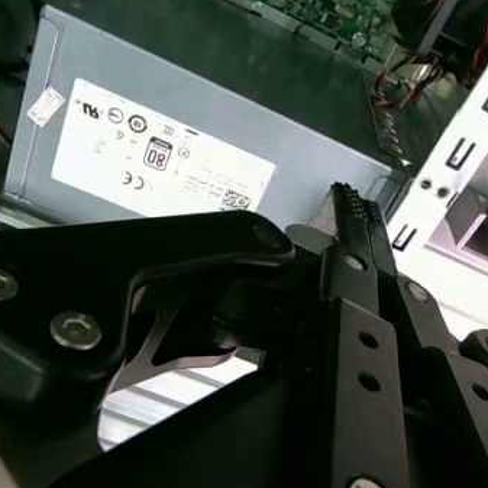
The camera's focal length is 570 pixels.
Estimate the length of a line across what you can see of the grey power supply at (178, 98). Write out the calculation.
True size ~ 14.9 cm
Edge pixels: (25, 96), (368, 101)
Size in pixels = sqrt((368 - 25)**2 + (101 - 96)**2) = 343 px
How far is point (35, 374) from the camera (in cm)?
6.8
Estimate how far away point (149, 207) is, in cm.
22.7
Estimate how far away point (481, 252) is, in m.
0.37
